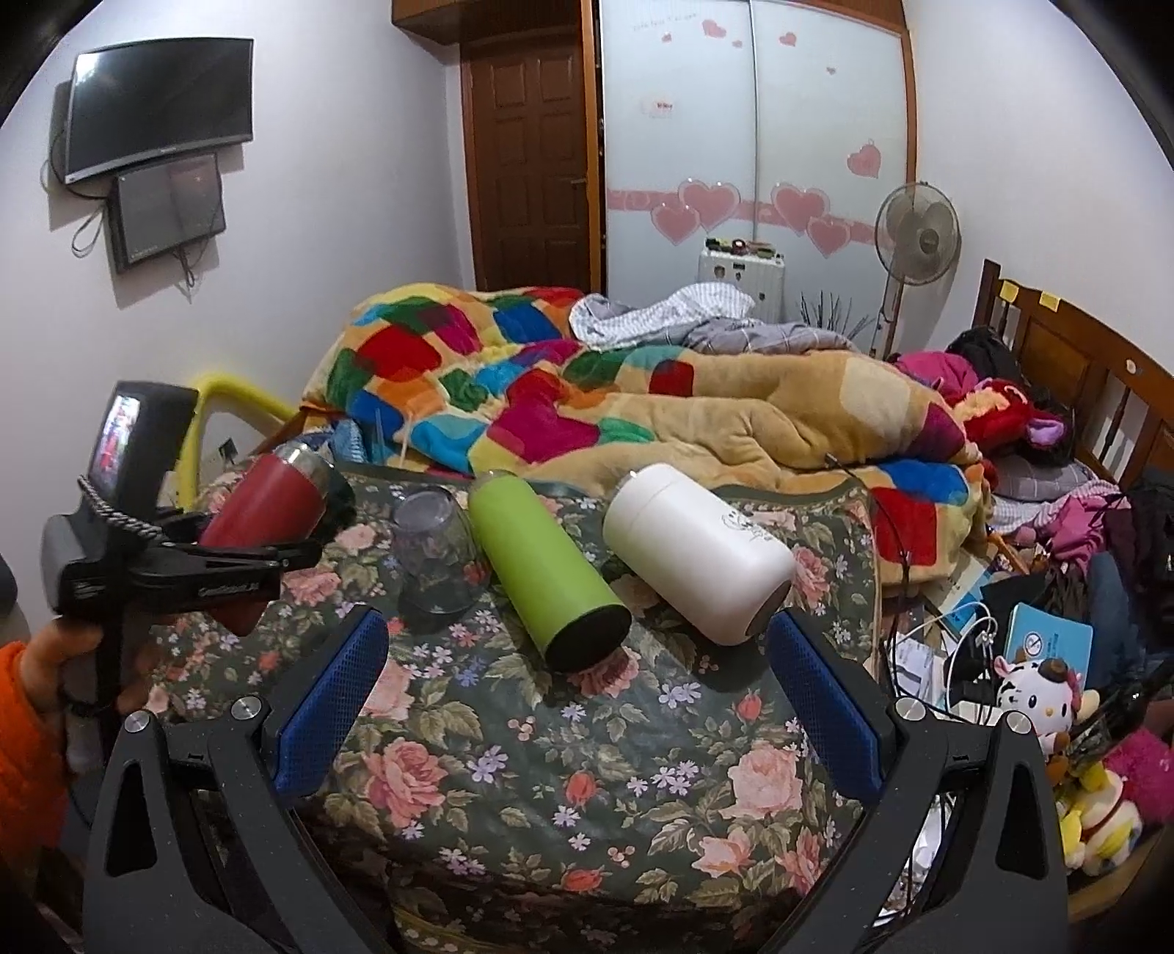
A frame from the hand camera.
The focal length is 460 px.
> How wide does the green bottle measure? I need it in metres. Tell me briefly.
In reality, the green bottle is 0.063 m wide.
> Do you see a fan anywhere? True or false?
True
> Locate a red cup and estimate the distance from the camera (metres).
(268, 503), 0.236 m
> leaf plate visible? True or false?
False
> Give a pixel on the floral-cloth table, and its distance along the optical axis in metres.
(587, 770), 0.247 m
